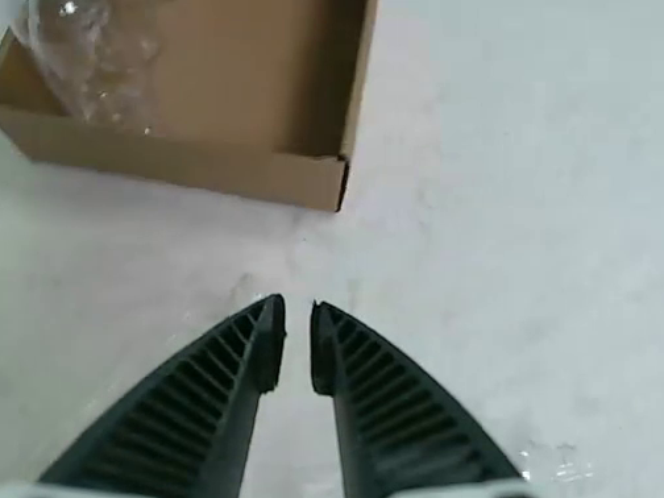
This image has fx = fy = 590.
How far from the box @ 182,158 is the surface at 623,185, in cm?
21.9 cm
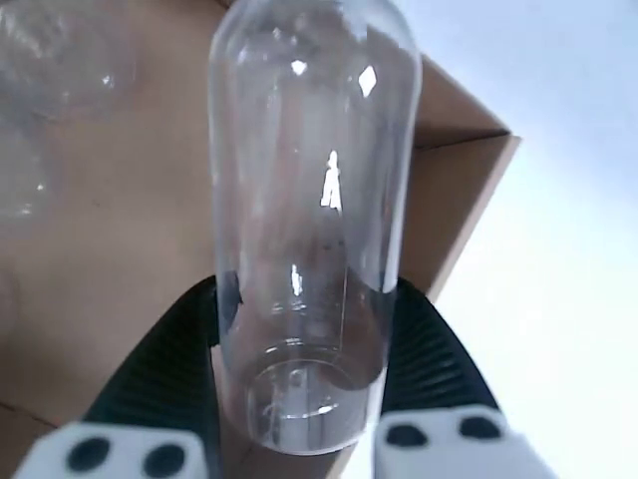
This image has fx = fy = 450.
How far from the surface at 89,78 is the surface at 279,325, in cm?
12.2 cm
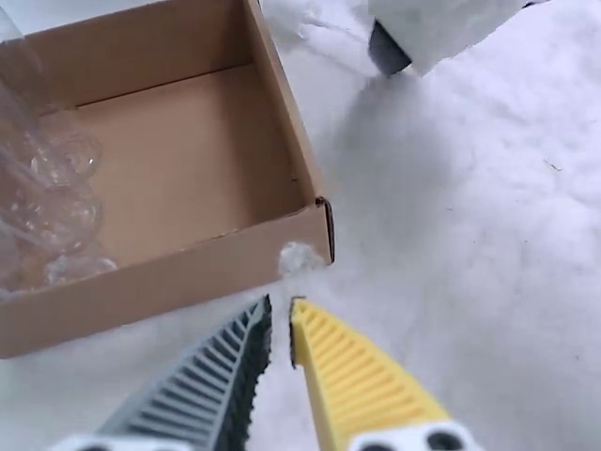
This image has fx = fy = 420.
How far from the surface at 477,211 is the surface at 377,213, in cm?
5.2 cm
